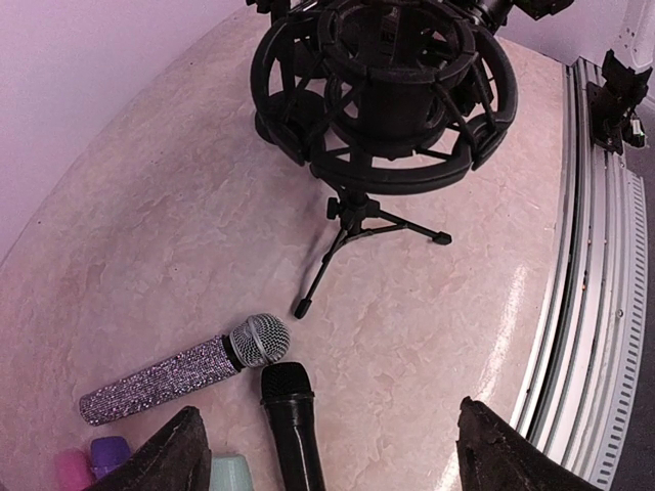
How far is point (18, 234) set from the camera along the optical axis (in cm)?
42.1

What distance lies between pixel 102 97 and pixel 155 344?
1.362 ft

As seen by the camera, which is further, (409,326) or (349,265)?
(349,265)

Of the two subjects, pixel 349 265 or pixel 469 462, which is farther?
pixel 349 265

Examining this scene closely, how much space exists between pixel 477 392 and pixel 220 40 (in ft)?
2.380

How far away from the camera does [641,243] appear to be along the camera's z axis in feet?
1.296

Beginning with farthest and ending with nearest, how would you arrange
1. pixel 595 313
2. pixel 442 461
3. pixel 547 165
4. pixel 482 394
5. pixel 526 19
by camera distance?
pixel 526 19
pixel 547 165
pixel 595 313
pixel 482 394
pixel 442 461

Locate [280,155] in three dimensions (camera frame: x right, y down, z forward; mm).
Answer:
(-63, -120, 470)

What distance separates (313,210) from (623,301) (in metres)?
0.425

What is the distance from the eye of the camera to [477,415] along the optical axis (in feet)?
0.266

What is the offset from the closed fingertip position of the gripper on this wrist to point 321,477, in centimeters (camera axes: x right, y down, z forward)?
(-0.7, 15.5, 18.3)

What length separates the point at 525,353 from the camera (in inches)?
13.53

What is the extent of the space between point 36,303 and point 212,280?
27.1 cm

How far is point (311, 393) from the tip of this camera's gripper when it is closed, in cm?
22.4

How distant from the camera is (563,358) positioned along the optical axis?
1.111 ft

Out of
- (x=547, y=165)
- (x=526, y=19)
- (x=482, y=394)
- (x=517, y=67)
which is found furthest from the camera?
(x=526, y=19)

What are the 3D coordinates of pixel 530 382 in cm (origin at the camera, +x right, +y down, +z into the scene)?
(21.8, 14.7, 33.1)

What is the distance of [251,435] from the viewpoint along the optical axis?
315mm

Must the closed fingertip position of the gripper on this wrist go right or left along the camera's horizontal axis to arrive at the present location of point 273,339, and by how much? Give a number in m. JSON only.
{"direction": "left", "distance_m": 0.051}

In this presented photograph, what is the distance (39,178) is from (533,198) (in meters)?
0.725

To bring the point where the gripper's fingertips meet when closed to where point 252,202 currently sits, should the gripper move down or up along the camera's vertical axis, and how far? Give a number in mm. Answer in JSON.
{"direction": "up", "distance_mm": 105}

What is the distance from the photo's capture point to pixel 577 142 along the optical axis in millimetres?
486

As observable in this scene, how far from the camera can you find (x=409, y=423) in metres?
0.318

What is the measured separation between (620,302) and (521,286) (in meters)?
0.159

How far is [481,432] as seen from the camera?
0.077 m

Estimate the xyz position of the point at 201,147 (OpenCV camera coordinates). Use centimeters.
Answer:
(-18.1, -14.0, 48.1)
